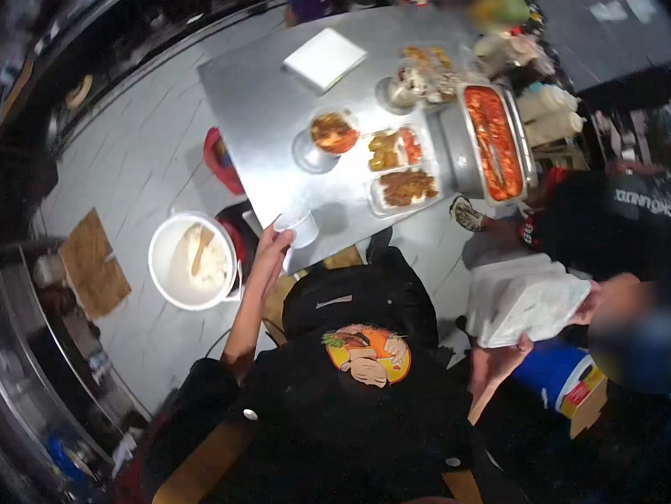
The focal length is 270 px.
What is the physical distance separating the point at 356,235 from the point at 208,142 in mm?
836

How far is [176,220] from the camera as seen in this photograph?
2.147ft

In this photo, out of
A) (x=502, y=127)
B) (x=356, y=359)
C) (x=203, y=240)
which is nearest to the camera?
(x=356, y=359)

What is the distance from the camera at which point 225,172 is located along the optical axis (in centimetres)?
110.3

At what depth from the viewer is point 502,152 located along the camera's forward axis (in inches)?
21.33

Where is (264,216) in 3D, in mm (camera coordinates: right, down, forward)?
(-168, -84, 612)

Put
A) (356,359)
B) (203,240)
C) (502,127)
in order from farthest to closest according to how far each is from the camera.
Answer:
(203,240), (502,127), (356,359)

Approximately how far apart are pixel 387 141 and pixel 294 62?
309 mm

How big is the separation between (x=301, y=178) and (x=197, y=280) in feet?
1.572

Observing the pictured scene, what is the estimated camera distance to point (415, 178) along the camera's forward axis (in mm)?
604

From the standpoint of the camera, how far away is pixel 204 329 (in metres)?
1.345

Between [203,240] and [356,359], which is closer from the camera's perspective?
[356,359]

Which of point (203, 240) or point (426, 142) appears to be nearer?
point (426, 142)

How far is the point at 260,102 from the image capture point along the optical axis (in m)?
0.574

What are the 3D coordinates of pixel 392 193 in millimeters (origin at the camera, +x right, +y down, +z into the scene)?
(137, -138, 609)

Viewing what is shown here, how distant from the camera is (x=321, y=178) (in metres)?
0.621

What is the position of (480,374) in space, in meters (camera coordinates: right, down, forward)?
(0.230, 0.196, 0.340)

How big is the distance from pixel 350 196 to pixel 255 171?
0.239 meters

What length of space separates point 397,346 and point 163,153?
1.470m

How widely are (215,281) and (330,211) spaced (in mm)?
470

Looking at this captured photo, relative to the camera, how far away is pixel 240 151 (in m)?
0.586

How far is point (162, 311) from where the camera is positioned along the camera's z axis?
1.302m

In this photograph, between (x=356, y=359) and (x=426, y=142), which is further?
(x=426, y=142)
